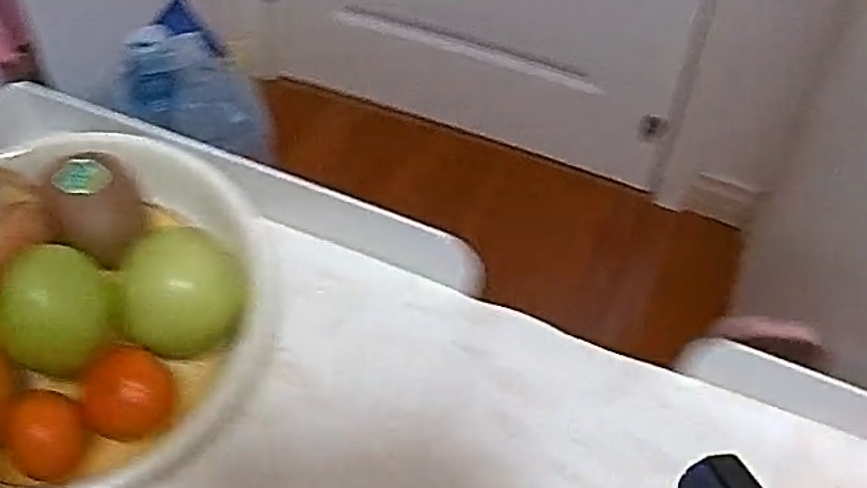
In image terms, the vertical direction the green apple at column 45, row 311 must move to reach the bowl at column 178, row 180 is up.
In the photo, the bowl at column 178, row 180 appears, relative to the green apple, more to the right.
